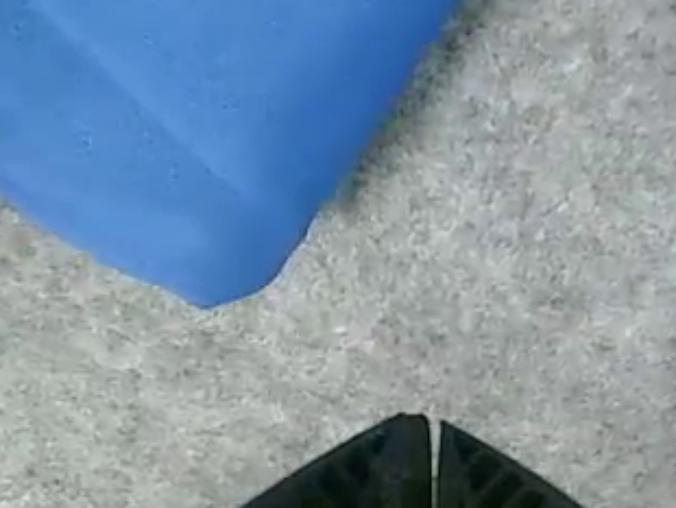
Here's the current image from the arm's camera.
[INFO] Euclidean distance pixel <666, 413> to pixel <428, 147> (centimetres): 8.2
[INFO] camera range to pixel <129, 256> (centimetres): 18.8
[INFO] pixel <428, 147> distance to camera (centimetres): 19.9
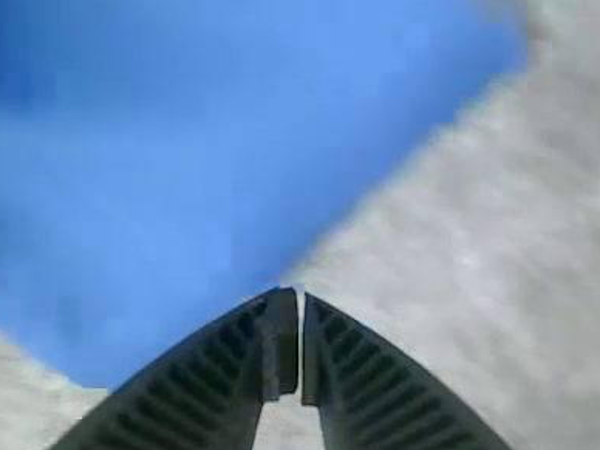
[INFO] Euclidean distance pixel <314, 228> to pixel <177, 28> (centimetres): 7.1
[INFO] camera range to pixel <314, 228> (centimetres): 21.5
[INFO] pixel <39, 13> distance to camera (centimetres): 19.2
